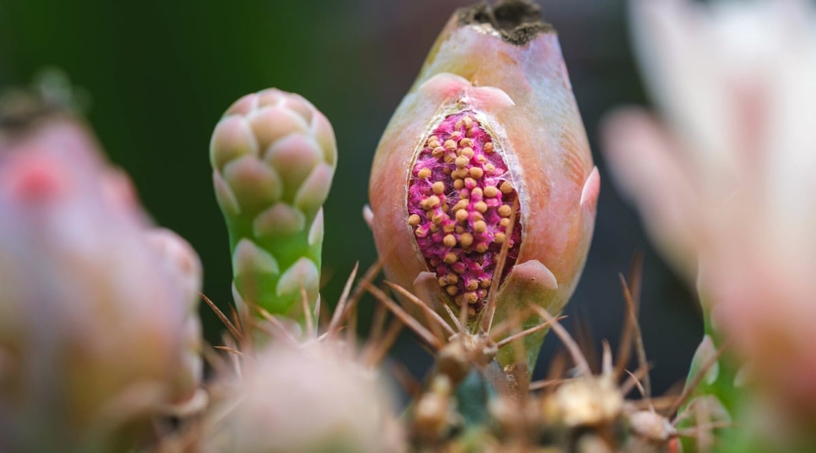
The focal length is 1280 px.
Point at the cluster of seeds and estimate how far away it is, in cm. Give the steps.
Position in the image: (462, 208)
Endpoints: (454, 115), (472, 314)
Size in the image = √((472 - 454)² + (314 - 115)²) = 200 px
Real size ≈ 1.4 cm
Depth = focal length × real size / size in the image = 1280 × 1.4 / 200 = 9.0 cm
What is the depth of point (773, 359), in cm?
6.6
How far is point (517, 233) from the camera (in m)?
0.090
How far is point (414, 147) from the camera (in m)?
0.091
